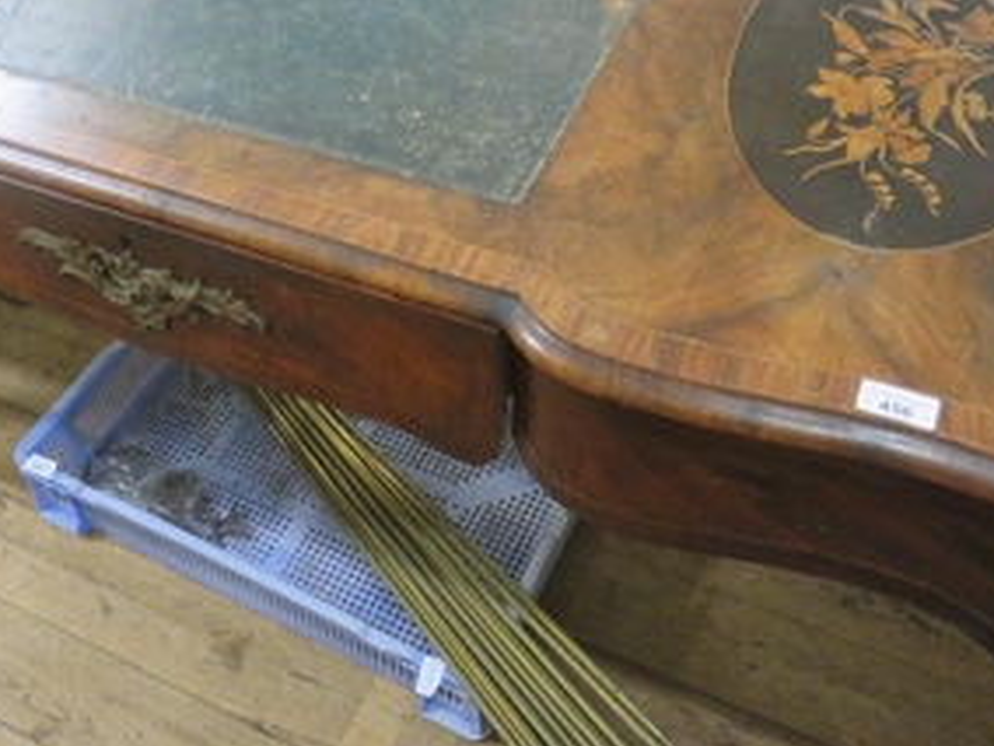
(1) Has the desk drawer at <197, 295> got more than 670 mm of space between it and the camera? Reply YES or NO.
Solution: YES
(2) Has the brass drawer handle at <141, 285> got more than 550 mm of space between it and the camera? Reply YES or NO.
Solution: YES
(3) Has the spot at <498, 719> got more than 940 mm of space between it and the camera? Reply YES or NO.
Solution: YES
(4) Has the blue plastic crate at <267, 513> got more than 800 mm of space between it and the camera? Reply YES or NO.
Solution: YES
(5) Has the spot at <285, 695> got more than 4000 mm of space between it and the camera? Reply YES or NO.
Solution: NO
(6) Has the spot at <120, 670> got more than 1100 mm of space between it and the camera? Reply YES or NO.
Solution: YES
